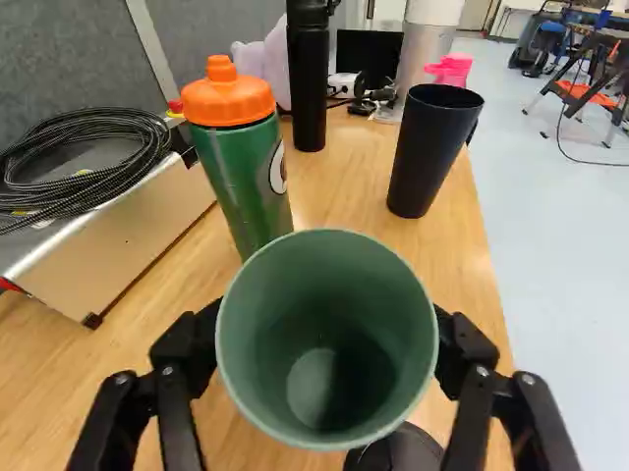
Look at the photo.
Q1. How wide does the hand have to open to take the dark tumbler at [431, 147]?
A1. approx. 7.5 cm

Q2. Please compute the straight-line distance between the green cup at [323, 284] and the black flask at [307, 82].
A2. approx. 40.9 cm

Q3. From where this photo was taken, how far away is the black flask at [307, 82]?
A3. approx. 41.5 cm

Q4. Which has the larger distance to the camera, the dark tumbler at [431, 147] or the green cup at [323, 284]?
A4. the dark tumbler

